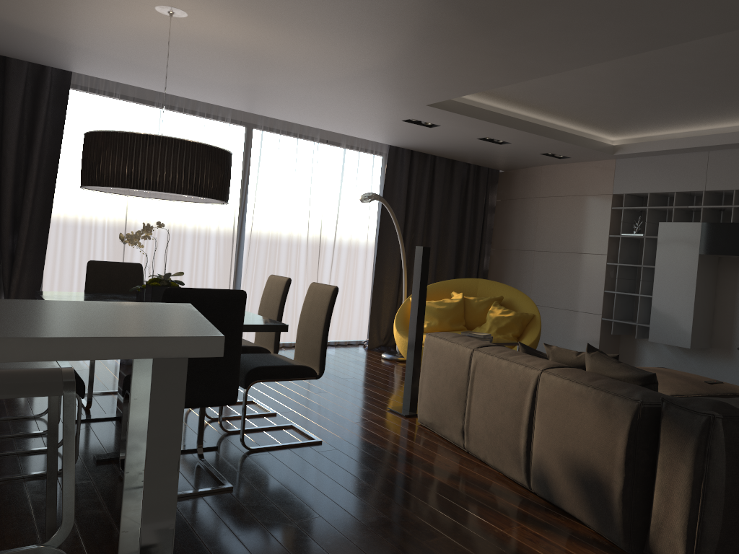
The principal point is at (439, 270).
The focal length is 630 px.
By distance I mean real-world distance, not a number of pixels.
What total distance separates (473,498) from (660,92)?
365 centimetres

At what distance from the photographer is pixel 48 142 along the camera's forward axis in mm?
5565

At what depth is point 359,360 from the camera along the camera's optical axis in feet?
22.9

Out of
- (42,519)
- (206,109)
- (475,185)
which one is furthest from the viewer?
(475,185)

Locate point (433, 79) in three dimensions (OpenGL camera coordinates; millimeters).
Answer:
(-42, 1410, -4683)

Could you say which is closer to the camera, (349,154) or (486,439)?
(486,439)

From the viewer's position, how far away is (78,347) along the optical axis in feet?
3.58

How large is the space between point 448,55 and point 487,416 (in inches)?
89.9

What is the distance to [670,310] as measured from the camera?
6.62 metres

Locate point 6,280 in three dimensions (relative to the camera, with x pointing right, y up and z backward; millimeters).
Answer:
(-3692, -81, -5411)

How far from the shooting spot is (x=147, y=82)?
5.52m

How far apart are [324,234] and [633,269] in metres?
3.67

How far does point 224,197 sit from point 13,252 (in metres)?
2.99

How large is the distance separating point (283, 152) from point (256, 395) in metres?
3.26

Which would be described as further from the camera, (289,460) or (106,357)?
(289,460)

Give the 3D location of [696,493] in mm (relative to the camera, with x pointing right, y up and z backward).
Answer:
(991, -860, -2445)

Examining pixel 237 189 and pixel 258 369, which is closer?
pixel 258 369

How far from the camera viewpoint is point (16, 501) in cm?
271

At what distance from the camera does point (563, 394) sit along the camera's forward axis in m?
3.09

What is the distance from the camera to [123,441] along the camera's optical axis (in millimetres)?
3195

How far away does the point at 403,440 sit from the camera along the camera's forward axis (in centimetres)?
410

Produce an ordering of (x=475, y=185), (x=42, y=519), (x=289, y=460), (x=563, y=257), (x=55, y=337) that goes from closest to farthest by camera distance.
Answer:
(x=55, y=337)
(x=42, y=519)
(x=289, y=460)
(x=563, y=257)
(x=475, y=185)

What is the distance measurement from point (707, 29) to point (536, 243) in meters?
4.97
